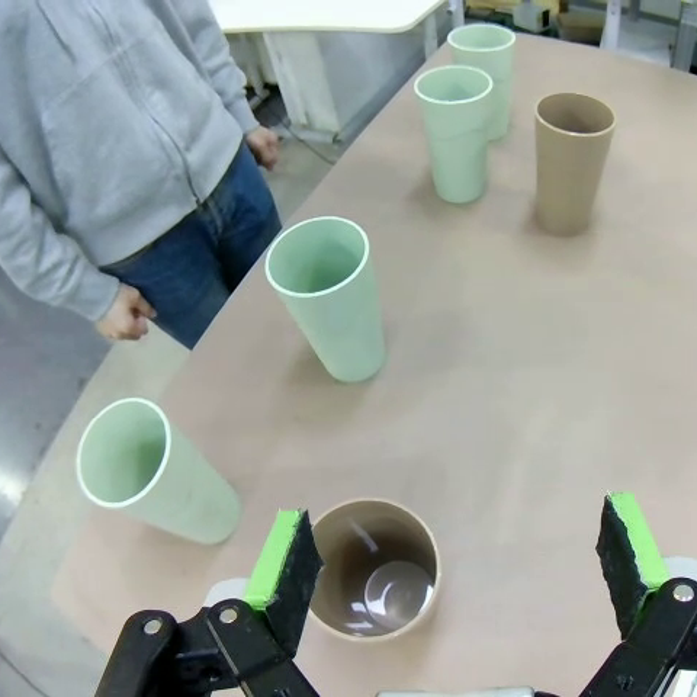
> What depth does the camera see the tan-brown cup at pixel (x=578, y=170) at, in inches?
Maybe 20.1 in.
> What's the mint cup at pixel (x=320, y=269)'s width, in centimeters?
Maybe 7.6 cm.
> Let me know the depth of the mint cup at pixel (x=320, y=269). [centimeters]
Approximately 47.7 cm.
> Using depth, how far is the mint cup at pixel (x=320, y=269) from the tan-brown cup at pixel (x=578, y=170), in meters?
About 0.287 m.
